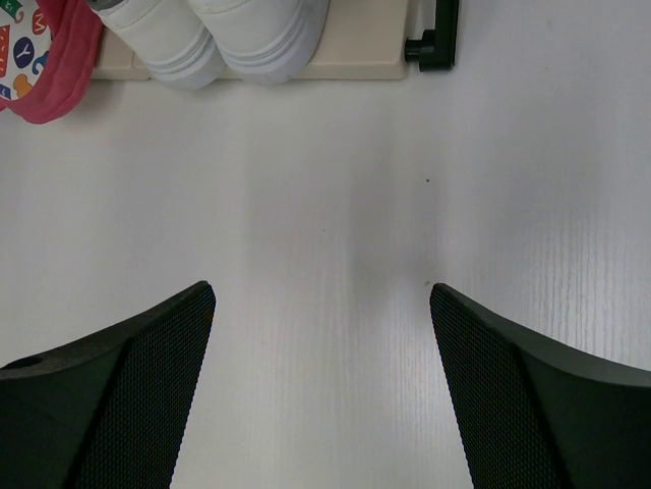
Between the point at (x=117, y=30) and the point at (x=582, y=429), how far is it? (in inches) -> approx 11.0 inches
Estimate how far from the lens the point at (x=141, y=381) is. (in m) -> The camera is 0.093 meters from the point at (x=141, y=381).
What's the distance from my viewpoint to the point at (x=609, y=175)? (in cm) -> Roughly 23.8 centimeters.
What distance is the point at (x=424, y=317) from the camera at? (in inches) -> About 10.8 inches.
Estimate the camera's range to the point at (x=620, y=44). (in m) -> It's about 0.237 meters away.
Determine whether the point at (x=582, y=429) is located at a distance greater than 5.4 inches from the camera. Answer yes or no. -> No.
